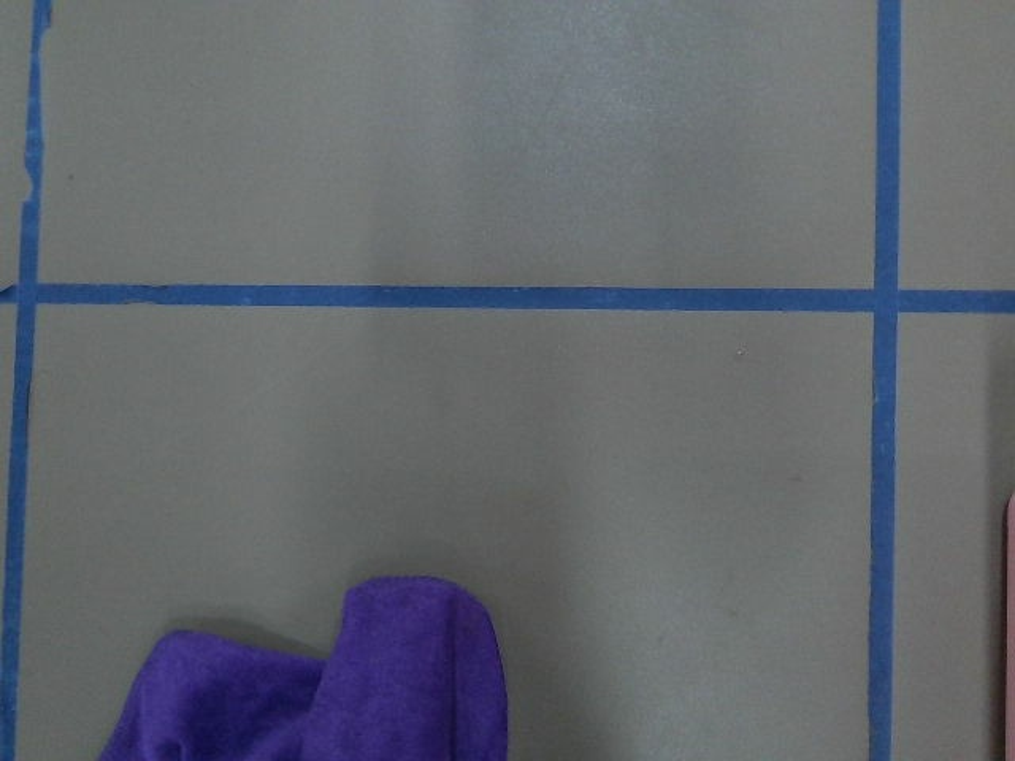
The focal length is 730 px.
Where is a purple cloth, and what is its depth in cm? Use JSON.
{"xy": [406, 688], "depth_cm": 28.3}
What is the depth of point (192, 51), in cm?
34.9
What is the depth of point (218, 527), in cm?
34.2
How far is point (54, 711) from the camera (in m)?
0.347
